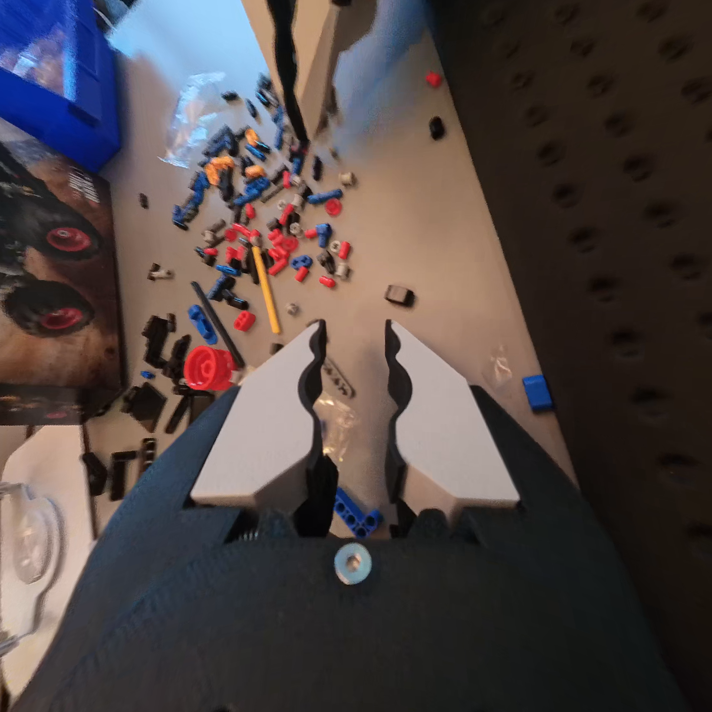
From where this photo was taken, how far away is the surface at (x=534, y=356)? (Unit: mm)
139

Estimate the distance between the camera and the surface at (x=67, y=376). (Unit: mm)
231

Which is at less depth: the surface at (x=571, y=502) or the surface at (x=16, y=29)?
surface at (x=571, y=502)

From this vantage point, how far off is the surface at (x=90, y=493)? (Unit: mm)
270

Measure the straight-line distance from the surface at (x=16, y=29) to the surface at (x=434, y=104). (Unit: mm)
553

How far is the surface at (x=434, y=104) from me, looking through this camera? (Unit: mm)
179

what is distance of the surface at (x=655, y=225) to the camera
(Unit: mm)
111

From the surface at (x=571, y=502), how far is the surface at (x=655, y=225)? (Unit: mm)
114

